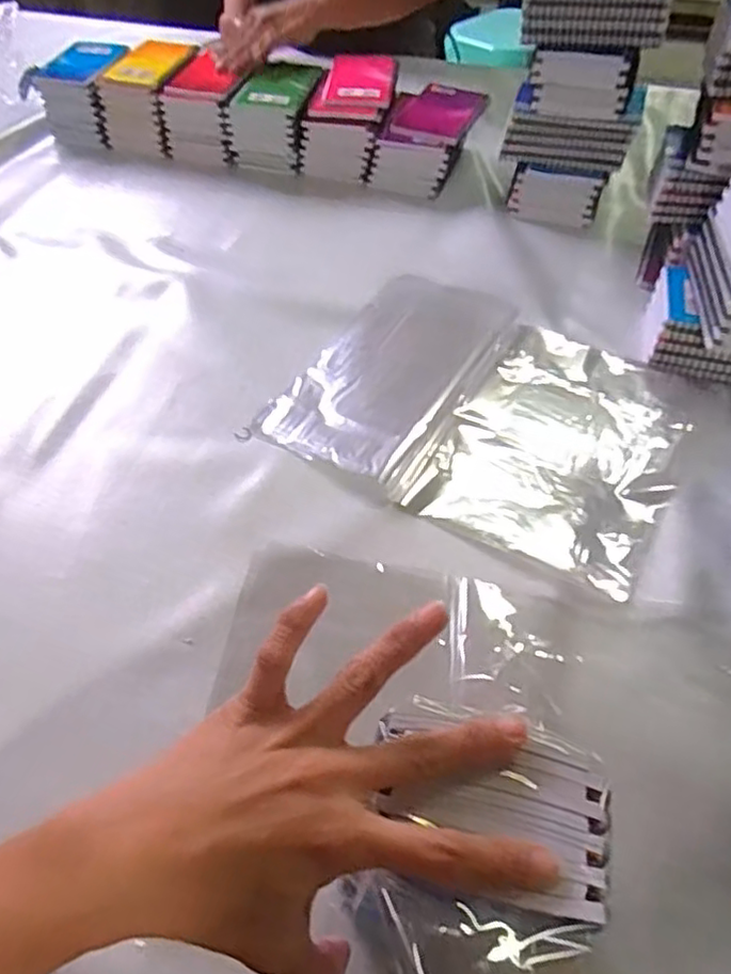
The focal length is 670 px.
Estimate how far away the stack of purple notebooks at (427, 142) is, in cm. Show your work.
Opposite edges: (448, 86), (389, 195)
True span ~ 15.3 cm
Span in the image = sqrt((448 - 389)**2 + (195 - 86)**2) = 124 px
Depth = focal length * true span / span in the image = 670 * 15.3 / 124 = 82.7 cm
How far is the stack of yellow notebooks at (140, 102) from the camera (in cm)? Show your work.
Opposite edges: (148, 39), (148, 159)
True span ~ 16.3 cm
Span in the image = 159 - 39 = 120 px
Depth = focal length * true span / span in the image = 670 * 16.3 / 120 = 91.0 cm
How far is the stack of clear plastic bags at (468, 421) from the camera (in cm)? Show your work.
Opposite edges: (324, 349), (667, 508)
True span ~ 31.6 cm
Span in the image = sqrt((667 - 324)**2 + (508 - 349)**2) = 378 px
Depth = focal length * true span / span in the image = 670 * 31.6 / 378 = 56.0 cm
